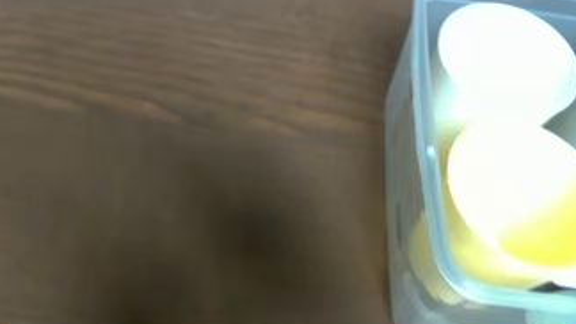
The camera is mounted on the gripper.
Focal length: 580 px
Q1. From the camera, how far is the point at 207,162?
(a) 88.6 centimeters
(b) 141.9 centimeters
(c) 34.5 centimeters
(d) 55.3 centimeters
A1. c

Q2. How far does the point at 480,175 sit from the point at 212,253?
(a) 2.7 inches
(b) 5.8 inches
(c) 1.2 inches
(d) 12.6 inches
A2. b

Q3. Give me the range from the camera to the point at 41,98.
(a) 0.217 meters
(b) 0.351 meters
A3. b

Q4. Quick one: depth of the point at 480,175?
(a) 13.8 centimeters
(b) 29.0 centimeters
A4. b

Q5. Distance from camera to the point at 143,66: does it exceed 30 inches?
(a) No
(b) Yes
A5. a

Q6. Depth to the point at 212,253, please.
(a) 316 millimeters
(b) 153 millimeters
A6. a

